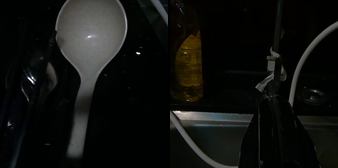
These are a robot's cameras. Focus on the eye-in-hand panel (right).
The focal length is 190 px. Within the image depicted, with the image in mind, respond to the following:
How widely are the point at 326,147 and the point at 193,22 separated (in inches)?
15.75

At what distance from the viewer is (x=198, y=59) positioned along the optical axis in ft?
1.434

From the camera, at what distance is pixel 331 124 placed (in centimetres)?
44.5

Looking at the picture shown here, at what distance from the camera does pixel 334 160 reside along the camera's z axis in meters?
0.447

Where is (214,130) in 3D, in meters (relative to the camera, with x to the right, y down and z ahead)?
(-0.087, 0.100, 0.430)

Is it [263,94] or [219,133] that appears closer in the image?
[219,133]

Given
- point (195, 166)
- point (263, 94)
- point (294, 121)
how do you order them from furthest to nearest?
point (263, 94)
point (195, 166)
point (294, 121)

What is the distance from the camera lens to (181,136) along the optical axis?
417mm

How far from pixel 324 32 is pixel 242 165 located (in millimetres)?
322

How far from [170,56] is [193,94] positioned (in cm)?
10.1

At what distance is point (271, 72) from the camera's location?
443 mm

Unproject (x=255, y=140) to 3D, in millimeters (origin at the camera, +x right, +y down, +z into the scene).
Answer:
(0, 21, 76)

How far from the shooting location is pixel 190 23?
40.3 centimetres

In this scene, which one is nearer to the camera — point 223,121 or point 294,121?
point 294,121

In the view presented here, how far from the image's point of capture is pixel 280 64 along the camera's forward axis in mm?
412

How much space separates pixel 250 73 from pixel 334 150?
0.271 meters

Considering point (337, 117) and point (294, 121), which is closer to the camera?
point (294, 121)

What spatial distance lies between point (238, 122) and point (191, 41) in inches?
8.11

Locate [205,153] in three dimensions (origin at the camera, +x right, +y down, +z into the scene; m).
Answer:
(-0.107, 0.153, 0.439)

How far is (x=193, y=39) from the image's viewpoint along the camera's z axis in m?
0.419

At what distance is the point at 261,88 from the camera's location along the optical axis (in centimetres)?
43.3

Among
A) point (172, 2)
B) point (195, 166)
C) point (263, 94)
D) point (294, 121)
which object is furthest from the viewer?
point (263, 94)

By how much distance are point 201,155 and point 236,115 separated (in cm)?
11.0
